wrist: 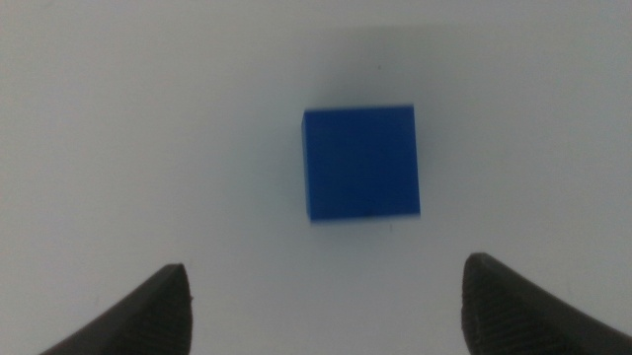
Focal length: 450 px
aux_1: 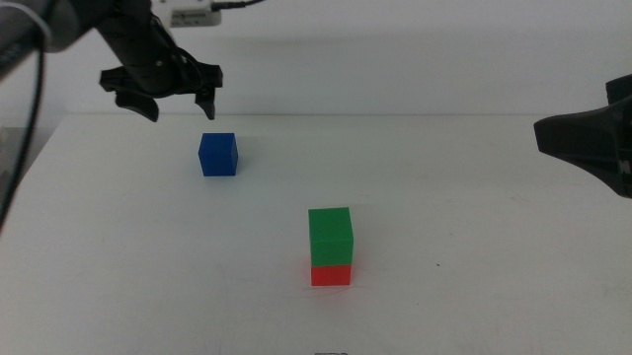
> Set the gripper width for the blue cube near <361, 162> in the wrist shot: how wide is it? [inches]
Around 2.0 inches
